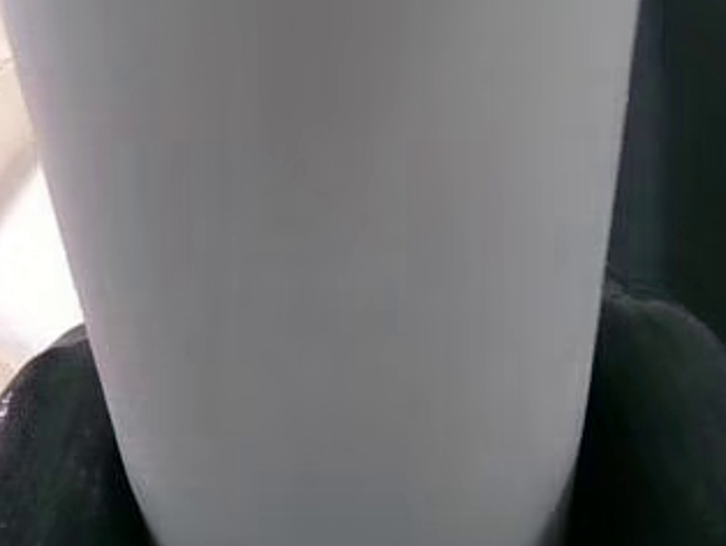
<question>So how far away from us is pixel (632, 433) in this picture in centimeters?</question>
<answer>around 6.7 cm</answer>
<question>Guess how far pixel (713, 526) is from the lens. Use centimeters.</question>
<answer>around 6.0 cm</answer>
<question>how far is pixel (567, 526) from pixel (537, 533) in real life
Use centimeters.</question>
<answer>around 0.7 cm</answer>
<question>What's the camera's distance to pixel (567, 526) in centimeters?</question>
<answer>around 7.2 cm</answer>
<question>Please tell me the depth of pixel (613, 445) as seen from the camera. Use centimeters.</question>
<answer>around 6.8 cm</answer>
<question>Please determine how far apart pixel (447, 517) and pixel (320, 385) are. Use centimeters.</question>
<answer>around 1.3 cm</answer>
